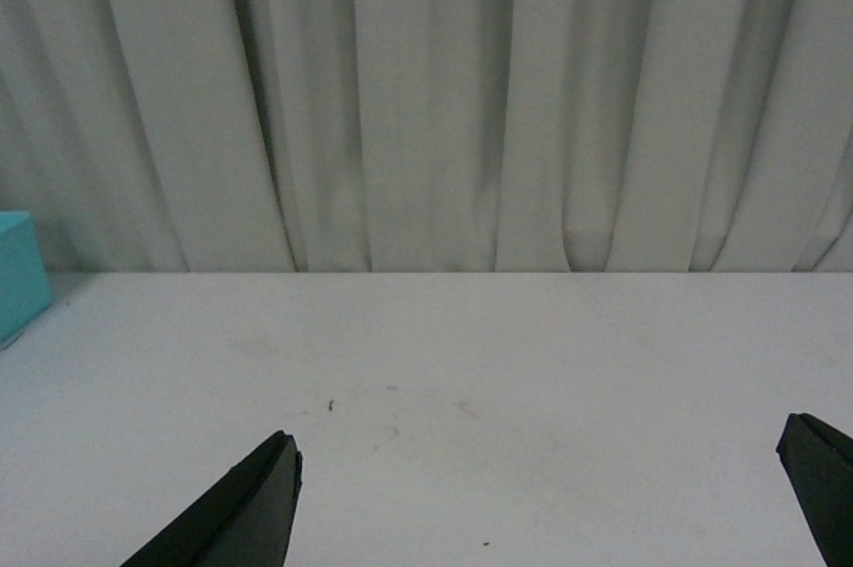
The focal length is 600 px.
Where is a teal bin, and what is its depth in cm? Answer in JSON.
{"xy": [17, 293], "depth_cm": 59.6}
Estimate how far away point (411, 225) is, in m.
0.639
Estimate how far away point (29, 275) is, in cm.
60.8
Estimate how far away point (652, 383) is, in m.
0.531
